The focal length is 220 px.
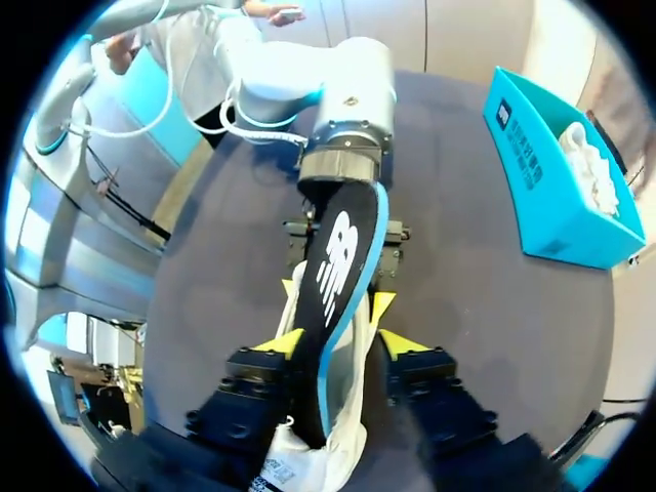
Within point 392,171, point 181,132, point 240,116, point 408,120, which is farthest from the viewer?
point 181,132

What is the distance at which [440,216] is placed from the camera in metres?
0.279

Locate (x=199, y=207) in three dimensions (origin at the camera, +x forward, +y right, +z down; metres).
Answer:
(0.363, -0.290, -0.091)

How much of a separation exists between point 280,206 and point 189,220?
21.6 cm

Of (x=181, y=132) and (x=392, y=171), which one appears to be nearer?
(x=392, y=171)

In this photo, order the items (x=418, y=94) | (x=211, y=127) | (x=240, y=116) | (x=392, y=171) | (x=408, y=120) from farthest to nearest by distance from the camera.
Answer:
1. (x=211, y=127)
2. (x=418, y=94)
3. (x=408, y=120)
4. (x=392, y=171)
5. (x=240, y=116)

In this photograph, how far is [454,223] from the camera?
0.272 metres

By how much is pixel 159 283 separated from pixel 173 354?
0.485 feet

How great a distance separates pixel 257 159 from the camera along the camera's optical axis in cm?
38.1

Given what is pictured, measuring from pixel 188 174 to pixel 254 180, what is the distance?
2.038 metres

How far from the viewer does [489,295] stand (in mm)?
229

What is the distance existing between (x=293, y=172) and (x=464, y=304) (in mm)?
332

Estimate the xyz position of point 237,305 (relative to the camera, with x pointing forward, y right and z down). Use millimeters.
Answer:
(275, -150, 76)

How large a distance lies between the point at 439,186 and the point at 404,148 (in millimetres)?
98

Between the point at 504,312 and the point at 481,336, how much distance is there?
0.159ft

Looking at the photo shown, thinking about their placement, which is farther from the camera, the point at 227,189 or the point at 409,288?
the point at 227,189

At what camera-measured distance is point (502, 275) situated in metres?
0.235

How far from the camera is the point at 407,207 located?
0.292m

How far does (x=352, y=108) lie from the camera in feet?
0.622

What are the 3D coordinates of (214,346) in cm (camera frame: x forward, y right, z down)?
(25.7, -18.8, 14.0)

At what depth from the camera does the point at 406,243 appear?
273 mm

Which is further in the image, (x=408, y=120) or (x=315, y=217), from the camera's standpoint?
(x=408, y=120)

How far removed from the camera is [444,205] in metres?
0.285
